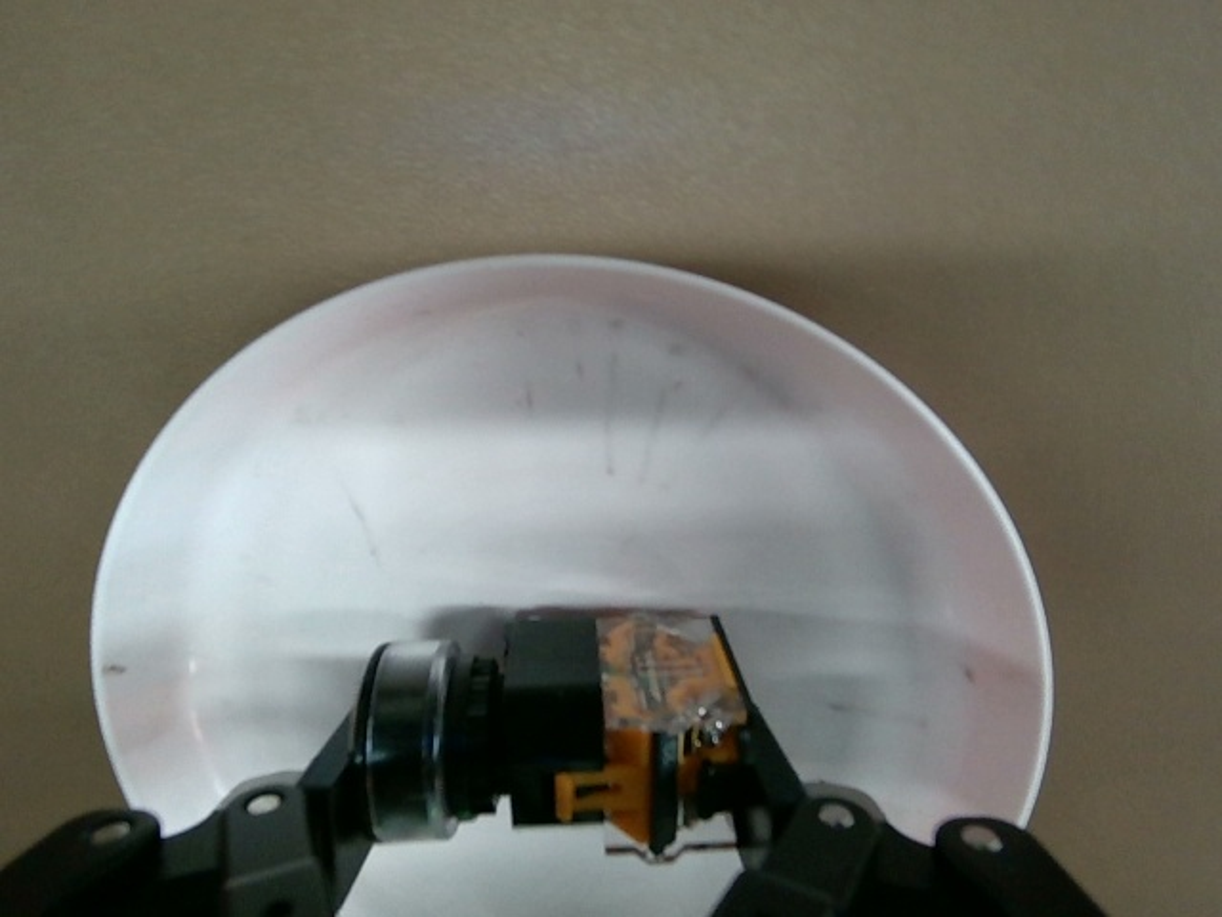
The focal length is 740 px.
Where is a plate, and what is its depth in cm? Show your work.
Location: (464, 444)
Edge pixels: (106, 540), (1023, 550)
Size in the image = √((1023 - 106)² + (550 - 540)²) = 917 px
Physical size ≈ 16.7 cm
Distance from the camera = focal length × physical size / size in the image = 740 × 16.7 / 917 = 13.5 cm
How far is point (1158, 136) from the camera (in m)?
0.124
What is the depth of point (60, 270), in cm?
14.0
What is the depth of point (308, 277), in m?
0.138
